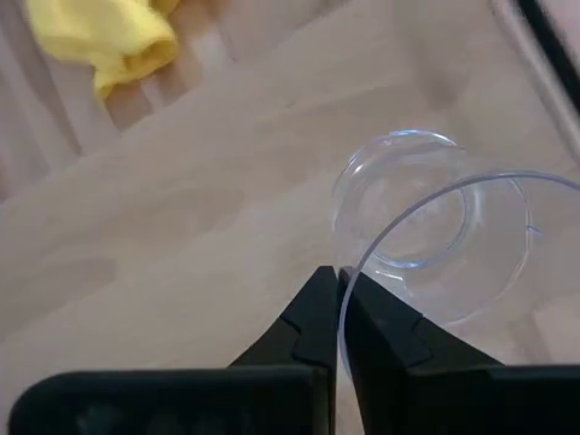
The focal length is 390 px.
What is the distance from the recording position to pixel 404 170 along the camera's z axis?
0.183m

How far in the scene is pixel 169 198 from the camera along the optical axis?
0.243 meters

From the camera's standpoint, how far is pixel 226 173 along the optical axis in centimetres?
23.5

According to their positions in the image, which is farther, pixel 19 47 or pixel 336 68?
pixel 19 47

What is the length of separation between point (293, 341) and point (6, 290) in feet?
0.900

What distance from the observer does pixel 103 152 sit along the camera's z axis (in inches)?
9.94

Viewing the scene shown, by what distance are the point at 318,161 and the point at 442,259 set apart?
0.290 feet

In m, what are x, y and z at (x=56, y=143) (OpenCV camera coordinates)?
(-0.248, -0.079, 0.430)

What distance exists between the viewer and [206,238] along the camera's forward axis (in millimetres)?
238

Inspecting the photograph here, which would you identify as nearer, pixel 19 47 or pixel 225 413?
pixel 225 413

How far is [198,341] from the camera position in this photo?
0.783 feet

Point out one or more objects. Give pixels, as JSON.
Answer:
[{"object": "clear glass mug", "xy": [456, 242]}]

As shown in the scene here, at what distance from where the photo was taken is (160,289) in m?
0.244

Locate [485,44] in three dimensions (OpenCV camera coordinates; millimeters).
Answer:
(105, -93, 206)

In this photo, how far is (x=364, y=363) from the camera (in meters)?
0.082

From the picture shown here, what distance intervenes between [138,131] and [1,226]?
0.114m

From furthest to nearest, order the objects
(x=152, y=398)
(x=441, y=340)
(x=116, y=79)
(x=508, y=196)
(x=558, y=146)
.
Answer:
1. (x=116, y=79)
2. (x=558, y=146)
3. (x=508, y=196)
4. (x=441, y=340)
5. (x=152, y=398)

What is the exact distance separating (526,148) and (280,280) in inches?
5.96
